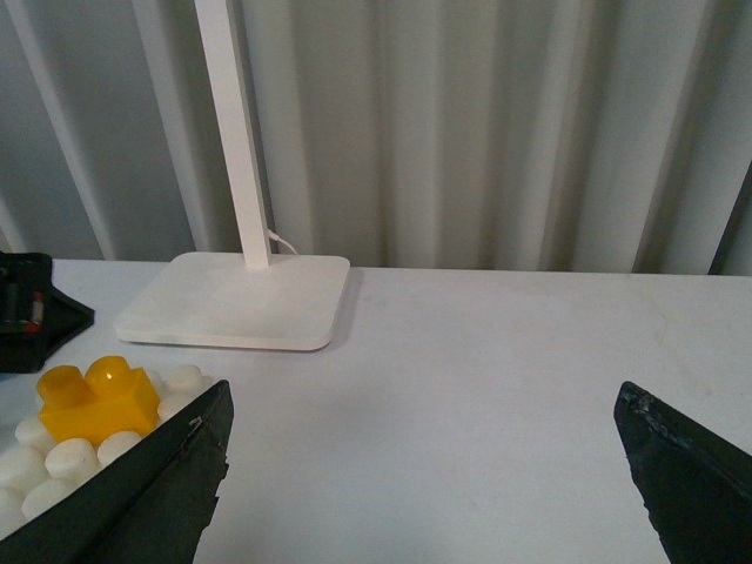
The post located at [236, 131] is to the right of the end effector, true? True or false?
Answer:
False.
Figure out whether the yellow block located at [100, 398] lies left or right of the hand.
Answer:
Left.
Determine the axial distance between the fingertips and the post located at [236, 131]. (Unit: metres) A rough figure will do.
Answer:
0.39 metres.
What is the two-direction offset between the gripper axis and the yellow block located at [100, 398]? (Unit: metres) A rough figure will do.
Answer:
Left by 0.18 metres, down by 0.14 metres.
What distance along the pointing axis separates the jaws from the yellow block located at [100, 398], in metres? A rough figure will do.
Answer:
0.14 metres.
